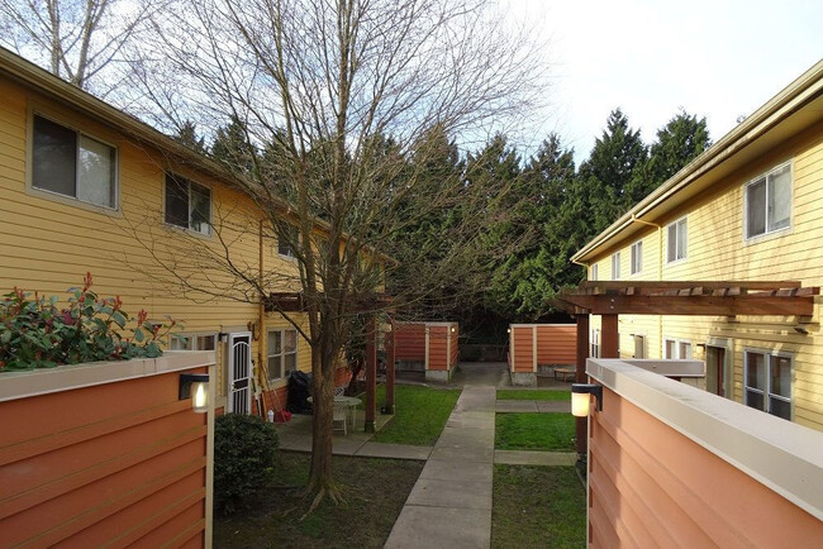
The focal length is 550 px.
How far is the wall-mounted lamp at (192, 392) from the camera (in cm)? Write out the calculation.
Edges: (194, 373), (195, 412)
True size ≈ 27.9 cm
Size in the image = √((195 - 194)² + (412 - 373)²) = 39 px
Distance from the camera = focal length · true size / size in the image = 550 · 27.9 / 39 = 393.5 cm
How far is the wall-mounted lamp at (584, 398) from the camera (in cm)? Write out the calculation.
Edges: (586, 383), (586, 417)
True size ≈ 23.0 cm
Size in the image = 417 - 383 = 34 px
Distance from the camera = focal length · true size / size in the image = 550 · 23.0 / 34 = 372.1 cm
